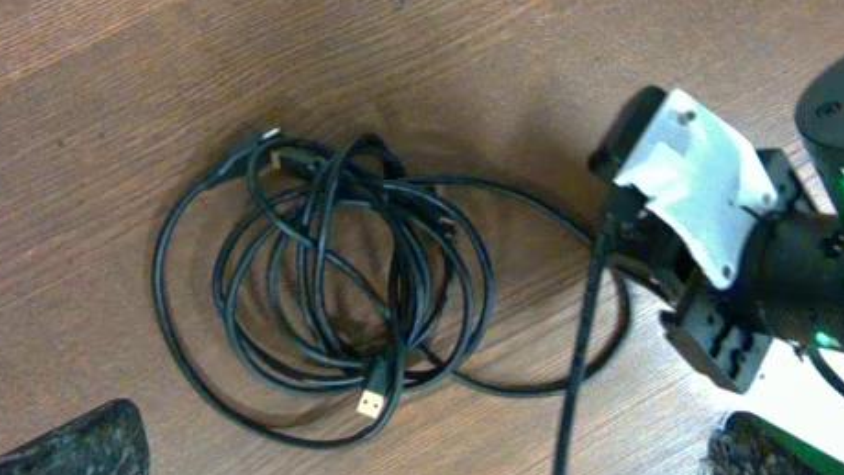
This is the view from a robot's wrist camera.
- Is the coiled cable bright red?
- No, it's black.
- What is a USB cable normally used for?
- It connects electronic devices to transfer data or supply power.
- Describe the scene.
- A dark cable lies loosely coiled on a brown wood-grain surface, with a USB plug showing near the bottom of the coil. On the right is a black mechanical device with a pale metal plate and small green lights. Dark, textured gripper tips show at the bottom corners.
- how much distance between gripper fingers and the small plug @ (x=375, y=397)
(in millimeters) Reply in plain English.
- The fingertips are 253 millimetres from the small plug @ (x=375, y=397).
